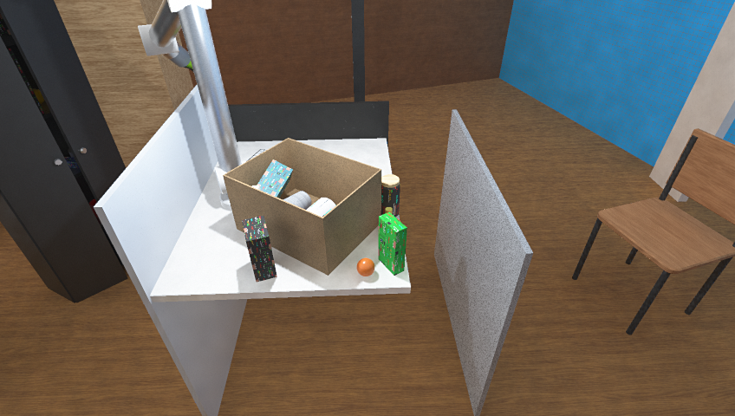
How far do you reckon the jar seen at (390, 193) is from the spot at pixel (212, 107) in metres? Number only.
0.63
Looking at this photo, what's the depth of the spot at pixel (296, 196) in metres? Number only.
1.34
Which is farther from the spot the photo was taken from, the spot at pixel (621, 210) or the spot at pixel (203, 35)?
spot at pixel (621, 210)
